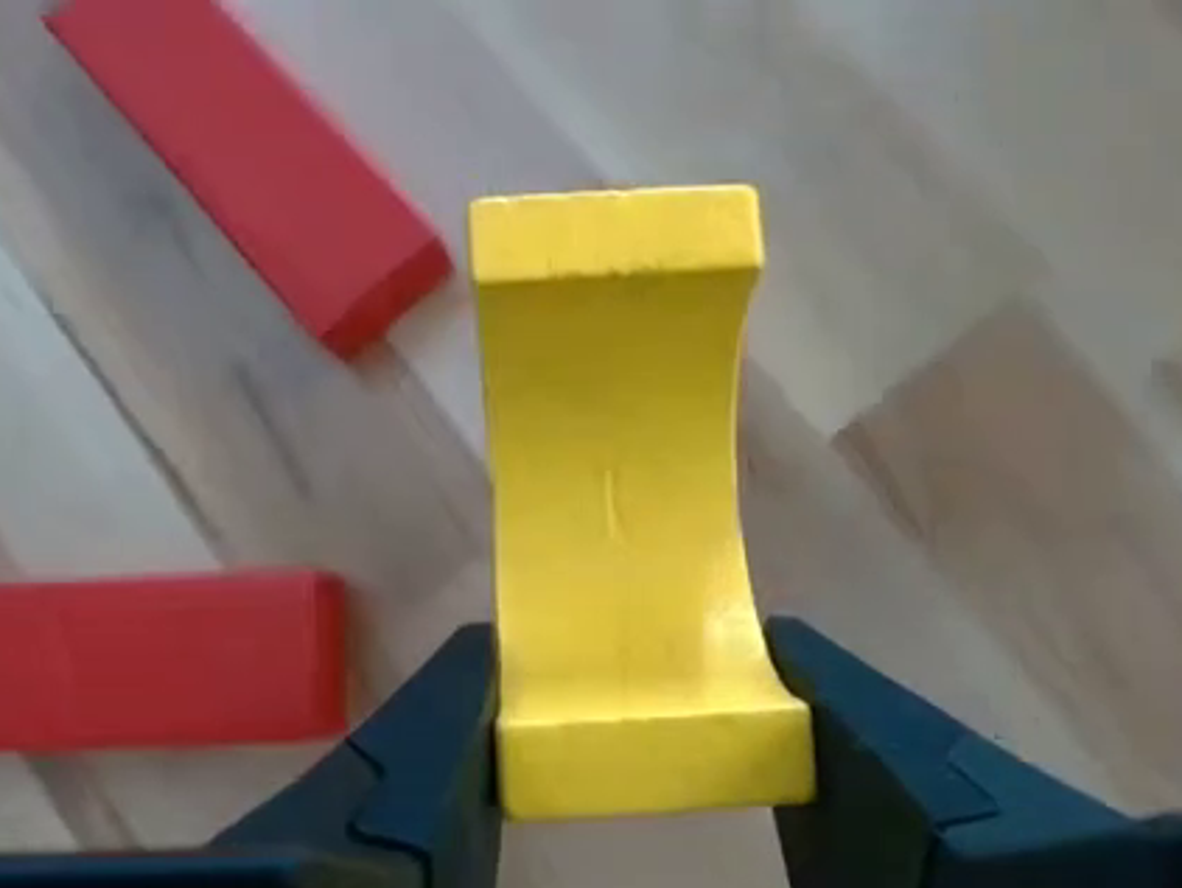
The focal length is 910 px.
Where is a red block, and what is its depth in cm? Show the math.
Location: (161, 662)
Endpoints: (84, 583), (91, 745)
Apparent span = √((91 - 84)² + (745 - 583)²) = 162 px
Real span ≈ 2.4 cm
Distance from the camera = focal length · real span / apparent span = 910 · 2.4 / 162 = 13.5 cm
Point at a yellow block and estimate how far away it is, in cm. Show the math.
Location: (651, 718)
Endpoints: (622, 191), (659, 812)
Apparent span = √((659 - 622)² + (812 - 191)²) = 622 px
Real span ≈ 5.8 cm
Distance from the camera = focal length · real span / apparent span = 910 · 5.8 / 622 = 8.5 cm
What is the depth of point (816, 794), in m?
0.081
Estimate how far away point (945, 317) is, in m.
0.143
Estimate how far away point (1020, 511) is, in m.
0.137
